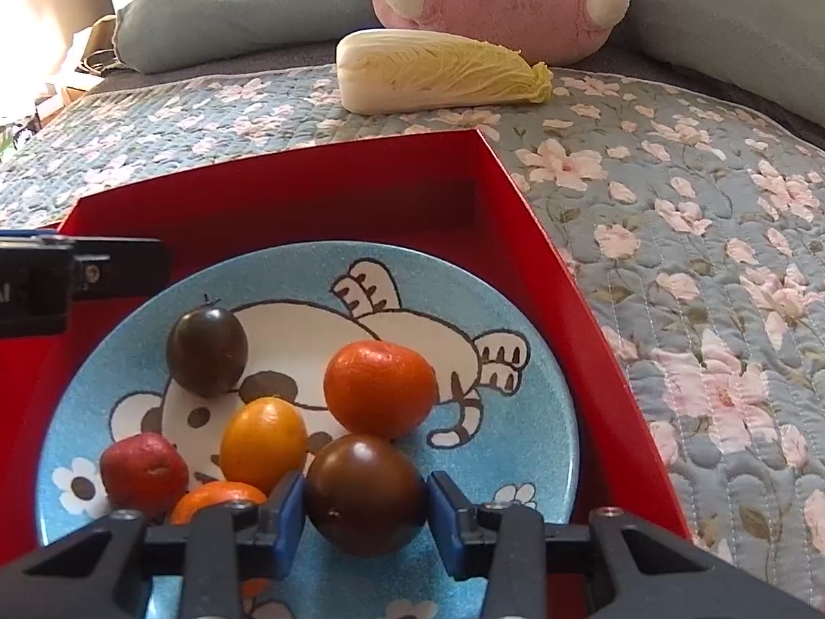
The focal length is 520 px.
Along the image's vertical axis, the blue cartoon plate at (535,430) is displaced from the red tray at (582,319) in this direction: down.
The horizontal direction the yellow-orange fruit at (264,444) must move in the image to reach the red tray at (582,319) is right.
The side of the image the orange mandarin must move toward to reach the blue cartoon plate at (535,430) is the right.
If the robot picked up the blue cartoon plate at (535,430), it would carry it to the dark brown tomato at (366,495) by moving it to the left in the frame.
Centring the small red fruit at (143,475) horizontally in the photo means moving it to the right.
the on-screen vertical direction for getting the red tray at (582,319) to the yellow-orange fruit at (264,444) is down
